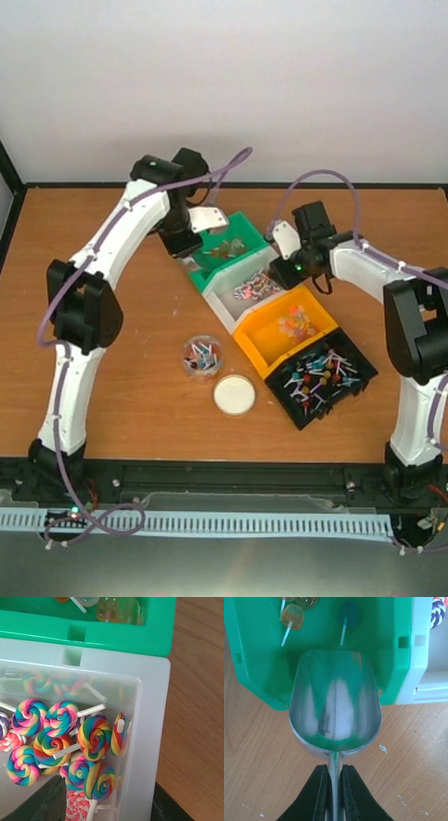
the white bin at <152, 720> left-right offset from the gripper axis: 1.8 cm to the right
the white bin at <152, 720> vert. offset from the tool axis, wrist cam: 3.5 cm up
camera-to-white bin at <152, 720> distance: 8.0 cm
